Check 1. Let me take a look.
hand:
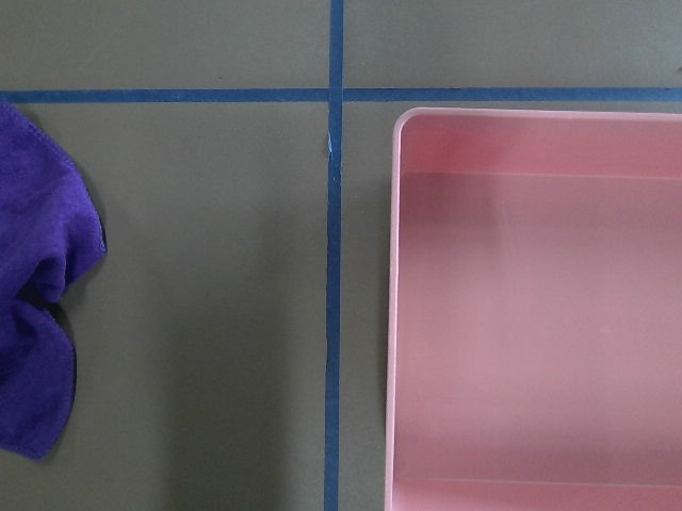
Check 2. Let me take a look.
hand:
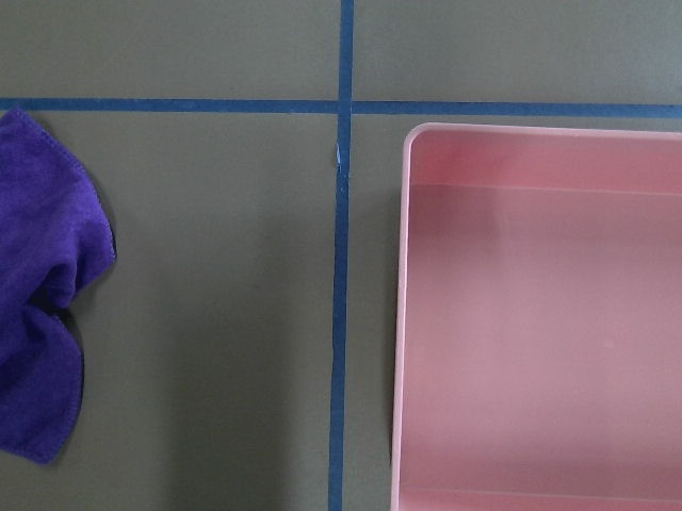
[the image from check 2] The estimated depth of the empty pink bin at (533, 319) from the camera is 35.5 cm.
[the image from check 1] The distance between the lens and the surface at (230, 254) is 36.6 cm.
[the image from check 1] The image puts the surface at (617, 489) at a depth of 34.2 cm.
